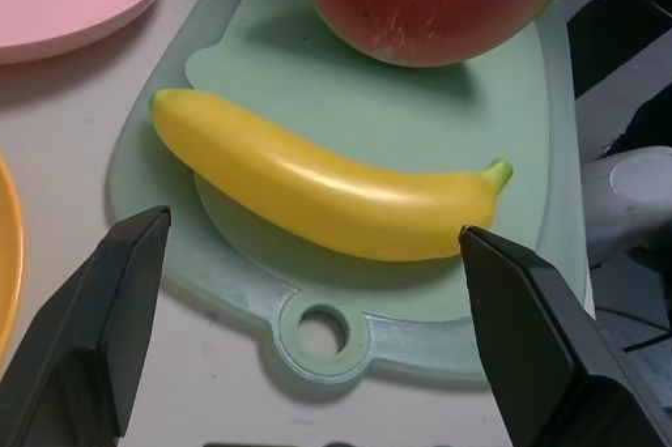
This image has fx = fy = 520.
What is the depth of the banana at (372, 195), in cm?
22.1
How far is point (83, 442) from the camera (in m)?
0.086
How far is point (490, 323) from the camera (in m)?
0.108
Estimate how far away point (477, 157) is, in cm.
26.5
